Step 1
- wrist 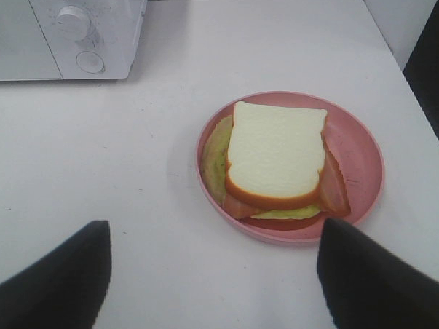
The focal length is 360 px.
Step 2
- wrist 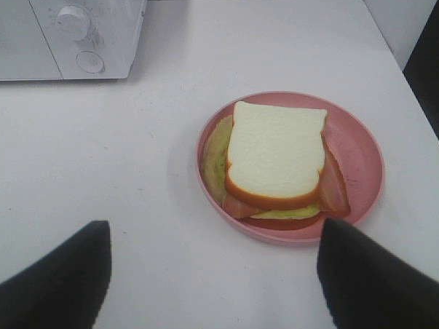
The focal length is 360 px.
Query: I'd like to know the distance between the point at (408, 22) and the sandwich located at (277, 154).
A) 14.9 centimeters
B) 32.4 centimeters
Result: B
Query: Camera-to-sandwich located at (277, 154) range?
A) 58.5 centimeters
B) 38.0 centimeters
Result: B
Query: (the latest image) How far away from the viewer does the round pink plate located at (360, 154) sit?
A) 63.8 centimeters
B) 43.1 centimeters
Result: B
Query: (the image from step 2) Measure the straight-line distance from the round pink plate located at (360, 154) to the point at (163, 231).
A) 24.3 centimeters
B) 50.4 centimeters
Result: A
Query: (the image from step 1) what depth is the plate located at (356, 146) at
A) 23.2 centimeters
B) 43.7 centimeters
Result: B
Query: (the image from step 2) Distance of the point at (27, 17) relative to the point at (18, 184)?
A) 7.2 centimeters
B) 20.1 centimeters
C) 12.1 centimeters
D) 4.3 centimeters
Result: B
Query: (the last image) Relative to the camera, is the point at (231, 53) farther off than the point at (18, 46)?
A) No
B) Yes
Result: B
